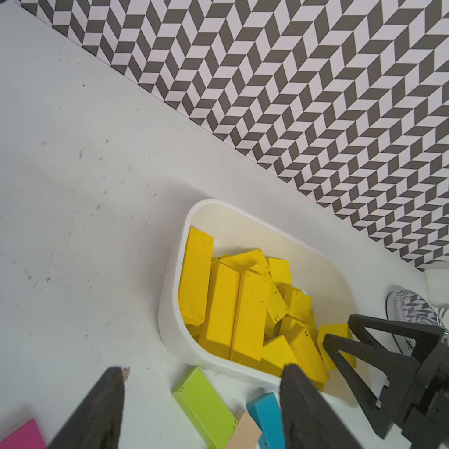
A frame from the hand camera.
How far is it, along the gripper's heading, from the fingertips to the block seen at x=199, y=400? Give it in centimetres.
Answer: 10.4 centimetres
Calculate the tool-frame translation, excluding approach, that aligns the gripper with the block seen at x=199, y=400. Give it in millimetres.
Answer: Right by 11 millimetres, then down by 186 millimetres
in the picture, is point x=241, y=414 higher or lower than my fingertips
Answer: Lower
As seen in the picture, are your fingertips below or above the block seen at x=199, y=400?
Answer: Above
